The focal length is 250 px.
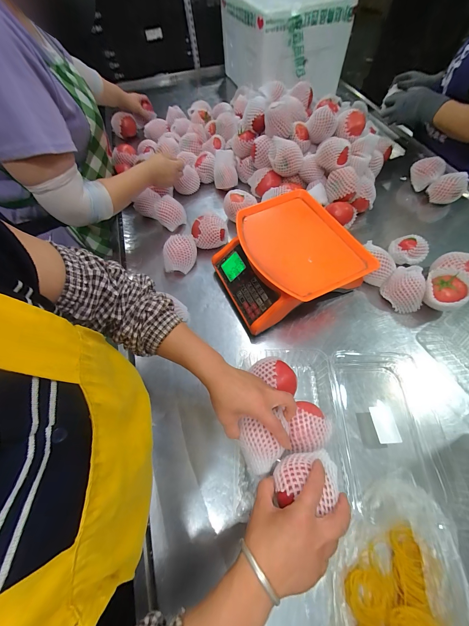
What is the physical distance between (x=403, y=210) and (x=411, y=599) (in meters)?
0.908

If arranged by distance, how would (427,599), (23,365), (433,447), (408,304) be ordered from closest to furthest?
(23,365)
(427,599)
(433,447)
(408,304)

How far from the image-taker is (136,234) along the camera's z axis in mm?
750

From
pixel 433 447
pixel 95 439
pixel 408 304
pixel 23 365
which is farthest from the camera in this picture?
pixel 408 304

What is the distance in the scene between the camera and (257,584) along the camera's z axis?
0.259 m

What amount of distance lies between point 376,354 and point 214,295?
386mm

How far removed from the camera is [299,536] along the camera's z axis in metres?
0.276

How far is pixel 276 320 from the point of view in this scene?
0.531 meters

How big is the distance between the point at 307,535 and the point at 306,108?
3.642 ft

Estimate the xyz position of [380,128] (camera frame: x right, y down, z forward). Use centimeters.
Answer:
(51.1, -64.4, 87.2)

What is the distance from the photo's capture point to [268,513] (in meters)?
0.302

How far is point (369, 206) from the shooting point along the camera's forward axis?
71.8 centimetres

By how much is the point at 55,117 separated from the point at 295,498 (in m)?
0.721

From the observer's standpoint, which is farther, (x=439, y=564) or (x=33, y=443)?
(x=439, y=564)

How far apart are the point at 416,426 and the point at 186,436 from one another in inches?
16.90

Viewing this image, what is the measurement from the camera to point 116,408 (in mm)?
236

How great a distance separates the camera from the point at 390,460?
0.432m

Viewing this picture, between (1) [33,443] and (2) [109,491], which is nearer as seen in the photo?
(1) [33,443]

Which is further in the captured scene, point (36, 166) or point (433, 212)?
point (433, 212)

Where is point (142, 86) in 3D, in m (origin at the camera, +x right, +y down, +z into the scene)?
(-0.460, -1.135, 1.245)

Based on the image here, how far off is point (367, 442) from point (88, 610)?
17.36 inches

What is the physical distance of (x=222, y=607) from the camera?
0.811ft

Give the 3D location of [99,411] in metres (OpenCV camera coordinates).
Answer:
(-0.116, 0.084, 0.214)
